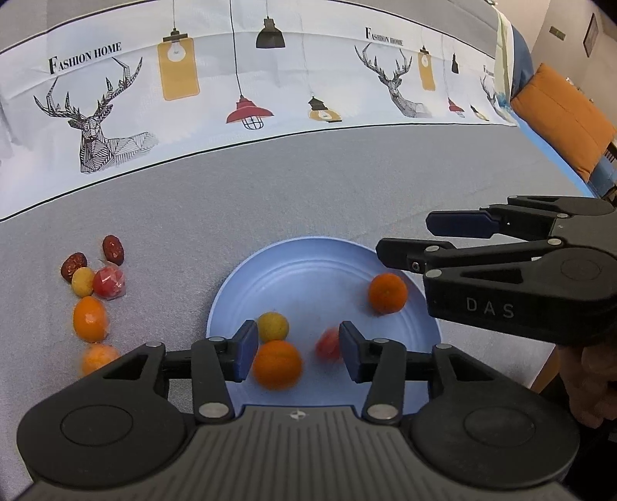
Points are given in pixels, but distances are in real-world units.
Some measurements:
Now find how far point (x=267, y=248) is from point (x=88, y=202).
Answer:
Around 24.3 cm.
Next, the distance between point (x=457, y=243) and point (x=479, y=170).
Answer:
Around 26.8 cm.
i need the depth for point (x=457, y=243)
Answer:
Around 34.2 cm.
what is distance of point (x=267, y=248) to the camera
Answer:
Around 25.4 cm.
